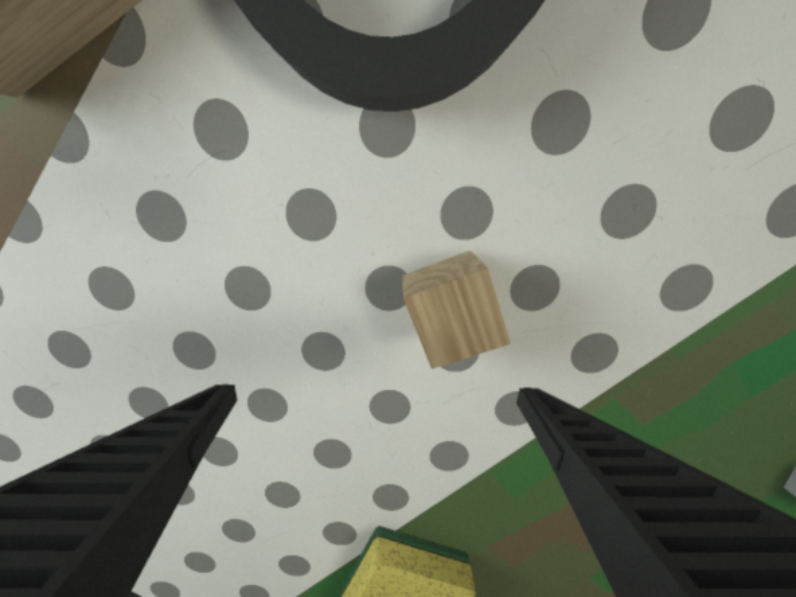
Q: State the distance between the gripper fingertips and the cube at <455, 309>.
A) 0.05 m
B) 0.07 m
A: A
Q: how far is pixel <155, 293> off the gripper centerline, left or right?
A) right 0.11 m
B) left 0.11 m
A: B
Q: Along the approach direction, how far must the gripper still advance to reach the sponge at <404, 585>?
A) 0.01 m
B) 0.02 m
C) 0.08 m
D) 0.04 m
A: D
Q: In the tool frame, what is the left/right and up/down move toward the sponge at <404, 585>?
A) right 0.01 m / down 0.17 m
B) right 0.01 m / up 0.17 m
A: A
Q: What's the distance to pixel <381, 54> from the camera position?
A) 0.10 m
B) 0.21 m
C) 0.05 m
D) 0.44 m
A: A
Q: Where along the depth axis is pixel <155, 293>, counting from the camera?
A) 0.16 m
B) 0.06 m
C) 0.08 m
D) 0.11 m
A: A
